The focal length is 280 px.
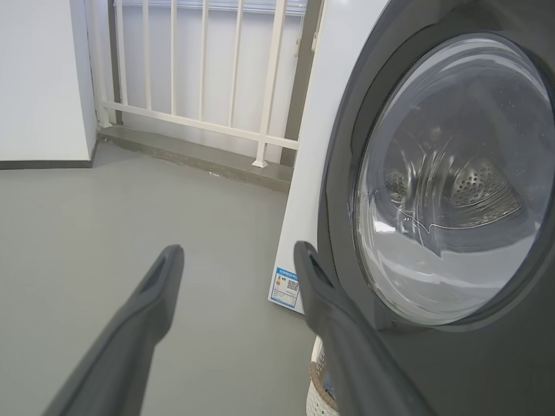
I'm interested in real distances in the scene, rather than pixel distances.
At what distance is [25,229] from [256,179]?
88.6 centimetres

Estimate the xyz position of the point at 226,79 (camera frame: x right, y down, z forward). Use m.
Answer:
(-0.230, -0.588, 1.280)

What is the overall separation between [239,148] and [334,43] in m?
1.084

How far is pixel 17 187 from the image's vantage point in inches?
40.62

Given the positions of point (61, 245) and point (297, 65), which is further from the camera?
point (297, 65)

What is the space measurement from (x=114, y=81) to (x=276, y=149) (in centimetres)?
96.7

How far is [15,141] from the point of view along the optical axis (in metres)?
1.086

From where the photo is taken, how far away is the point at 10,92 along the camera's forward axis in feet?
3.280

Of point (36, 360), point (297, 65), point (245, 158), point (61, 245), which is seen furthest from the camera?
point (245, 158)

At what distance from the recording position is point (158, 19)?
124.0cm

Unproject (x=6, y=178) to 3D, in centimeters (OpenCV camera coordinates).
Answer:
(-114.5, -12.2, 107.6)

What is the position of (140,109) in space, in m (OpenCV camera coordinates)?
(-0.736, -0.531, 1.462)

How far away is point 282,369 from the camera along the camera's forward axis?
0.579 metres

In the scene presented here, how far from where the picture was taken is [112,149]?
151.2 cm

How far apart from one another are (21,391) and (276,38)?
3.997 ft

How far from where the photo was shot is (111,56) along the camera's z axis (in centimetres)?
137.7

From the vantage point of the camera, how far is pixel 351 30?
42.5 centimetres

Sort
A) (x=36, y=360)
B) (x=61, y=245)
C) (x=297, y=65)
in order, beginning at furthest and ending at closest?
1. (x=297, y=65)
2. (x=61, y=245)
3. (x=36, y=360)

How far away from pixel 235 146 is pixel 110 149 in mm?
715

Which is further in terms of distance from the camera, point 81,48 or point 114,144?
point 114,144

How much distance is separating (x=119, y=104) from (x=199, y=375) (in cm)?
148.4

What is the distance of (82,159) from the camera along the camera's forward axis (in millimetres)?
1228

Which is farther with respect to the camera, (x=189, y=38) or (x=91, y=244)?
(x=189, y=38)
